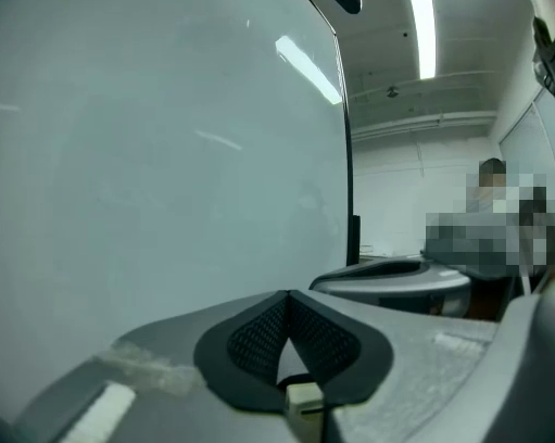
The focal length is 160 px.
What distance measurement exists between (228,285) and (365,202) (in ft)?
9.537

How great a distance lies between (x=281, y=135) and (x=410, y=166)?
3034 mm

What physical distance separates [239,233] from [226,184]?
46mm

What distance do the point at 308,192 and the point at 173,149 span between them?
0.526ft

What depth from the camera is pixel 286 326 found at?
0.324 ft

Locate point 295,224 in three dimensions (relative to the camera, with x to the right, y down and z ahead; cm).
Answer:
(2.2, 0.3, 19.6)

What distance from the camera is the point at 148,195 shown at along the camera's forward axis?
94mm

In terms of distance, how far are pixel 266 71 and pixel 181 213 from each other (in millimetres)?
182

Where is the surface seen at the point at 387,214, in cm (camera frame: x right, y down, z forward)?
(177.6, -8.5, 235.7)

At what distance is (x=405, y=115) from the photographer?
2038 mm

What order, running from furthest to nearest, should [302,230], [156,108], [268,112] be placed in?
[302,230], [268,112], [156,108]

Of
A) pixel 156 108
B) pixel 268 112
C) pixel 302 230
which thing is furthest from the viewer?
pixel 302 230

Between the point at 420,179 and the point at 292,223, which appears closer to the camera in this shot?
the point at 292,223

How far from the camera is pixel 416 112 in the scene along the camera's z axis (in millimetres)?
1893

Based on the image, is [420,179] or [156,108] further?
[420,179]

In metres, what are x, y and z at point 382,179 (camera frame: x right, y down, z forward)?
(1.783, -0.680, 2.415)

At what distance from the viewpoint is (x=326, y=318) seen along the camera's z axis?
0.227ft

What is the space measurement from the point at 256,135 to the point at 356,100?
130.93 inches

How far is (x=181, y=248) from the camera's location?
0.113 meters

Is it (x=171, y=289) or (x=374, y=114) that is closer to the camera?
(x=171, y=289)

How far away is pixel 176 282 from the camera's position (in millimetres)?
110

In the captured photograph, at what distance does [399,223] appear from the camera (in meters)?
2.243

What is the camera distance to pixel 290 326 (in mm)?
100
